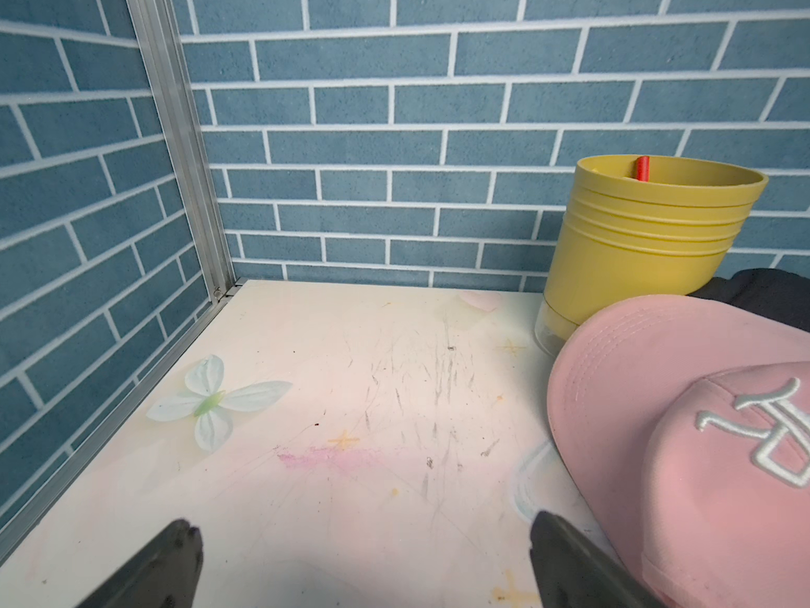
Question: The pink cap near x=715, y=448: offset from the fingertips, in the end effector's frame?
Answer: 0.158 meters right, 0.029 meters down, 0.054 meters forward

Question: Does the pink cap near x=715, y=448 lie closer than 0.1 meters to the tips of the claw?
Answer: no

